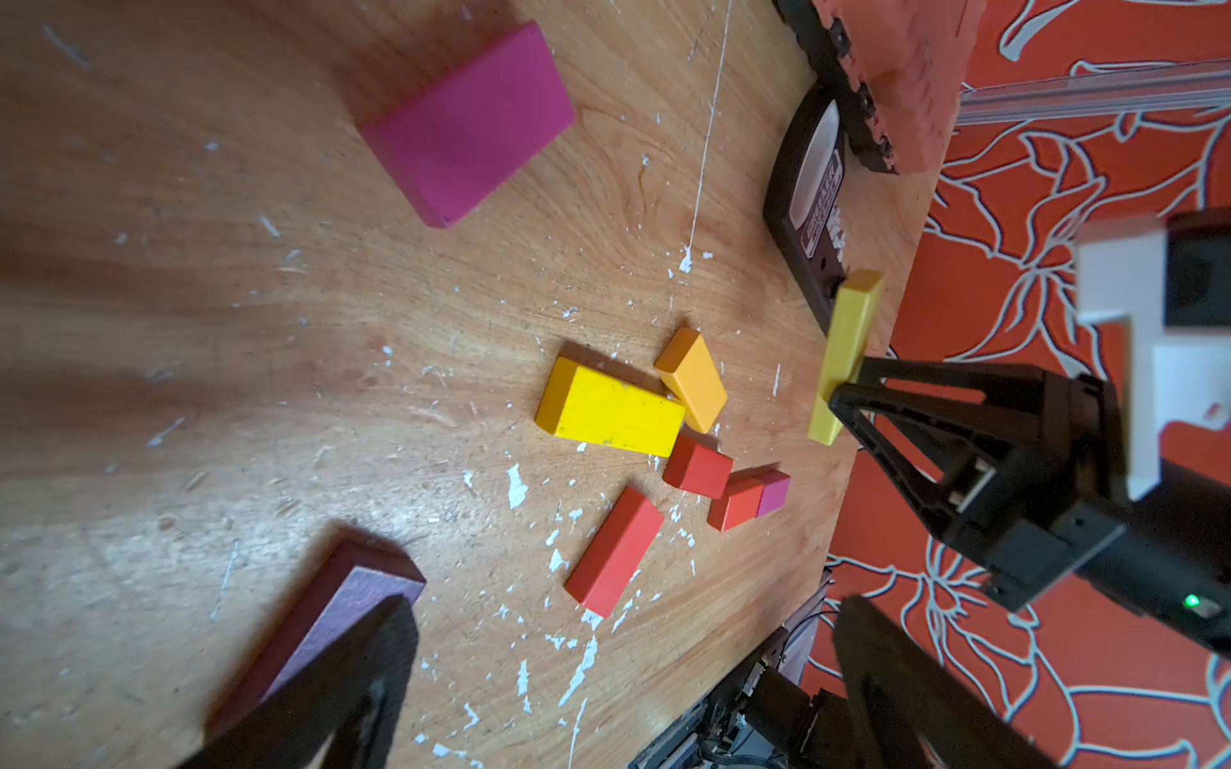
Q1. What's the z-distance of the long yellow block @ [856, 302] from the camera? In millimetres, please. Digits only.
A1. 206

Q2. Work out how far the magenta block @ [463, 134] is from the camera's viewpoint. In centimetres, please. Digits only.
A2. 12.3

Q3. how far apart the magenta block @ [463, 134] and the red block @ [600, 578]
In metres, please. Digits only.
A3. 0.195

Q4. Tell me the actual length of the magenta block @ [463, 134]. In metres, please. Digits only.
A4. 0.061

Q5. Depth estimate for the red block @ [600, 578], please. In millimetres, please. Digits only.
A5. 224

